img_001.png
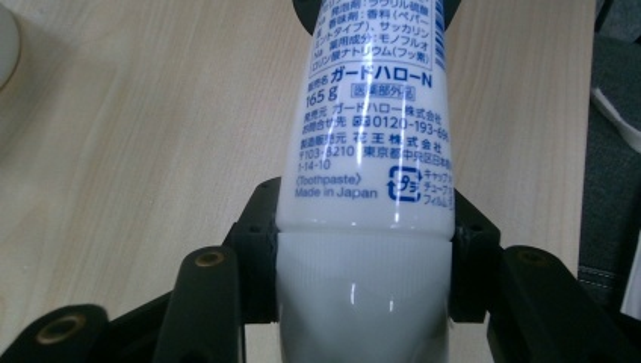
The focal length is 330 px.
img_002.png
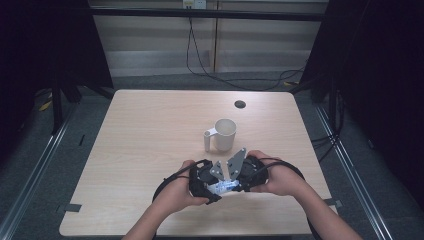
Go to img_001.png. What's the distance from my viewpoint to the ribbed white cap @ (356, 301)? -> 5.9cm
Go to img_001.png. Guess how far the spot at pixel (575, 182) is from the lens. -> 15.1cm
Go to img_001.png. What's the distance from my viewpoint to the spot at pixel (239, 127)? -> 15.8cm
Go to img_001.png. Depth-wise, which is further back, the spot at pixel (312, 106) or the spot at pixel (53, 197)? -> the spot at pixel (53, 197)
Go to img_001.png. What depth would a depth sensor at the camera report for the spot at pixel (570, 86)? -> 16.2cm
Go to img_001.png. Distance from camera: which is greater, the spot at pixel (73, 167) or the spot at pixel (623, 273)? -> the spot at pixel (623, 273)
